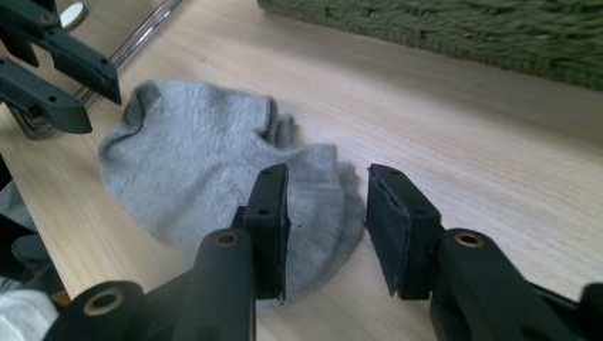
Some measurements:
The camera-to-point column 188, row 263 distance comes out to 13.3 centimeters.
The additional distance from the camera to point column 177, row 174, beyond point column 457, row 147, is 2.6 centimeters.
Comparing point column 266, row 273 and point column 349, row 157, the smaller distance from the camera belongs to point column 266, row 273.
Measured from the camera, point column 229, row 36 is 21.0 centimeters away.
